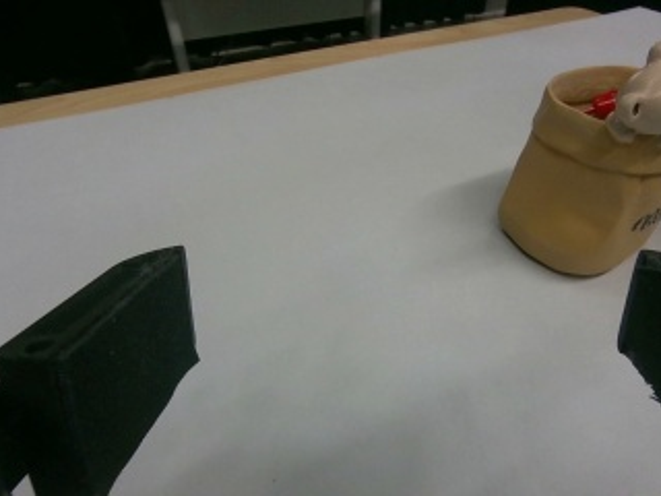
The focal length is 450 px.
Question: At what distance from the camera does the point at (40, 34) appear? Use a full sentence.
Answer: The camera is separated from the point at (40, 34) by 162.8 cm.

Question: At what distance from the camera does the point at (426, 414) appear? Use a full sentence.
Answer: The camera is separated from the point at (426, 414) by 16.9 cm.

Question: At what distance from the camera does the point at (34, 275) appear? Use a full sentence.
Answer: The camera is separated from the point at (34, 275) by 23.2 cm.

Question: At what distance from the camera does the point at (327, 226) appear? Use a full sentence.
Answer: The camera is separated from the point at (327, 226) by 25.3 cm.

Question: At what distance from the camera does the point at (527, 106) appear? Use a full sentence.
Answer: The camera is separated from the point at (527, 106) by 35.3 cm.

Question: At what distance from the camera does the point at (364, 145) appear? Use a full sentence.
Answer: The camera is separated from the point at (364, 145) by 31.5 cm.

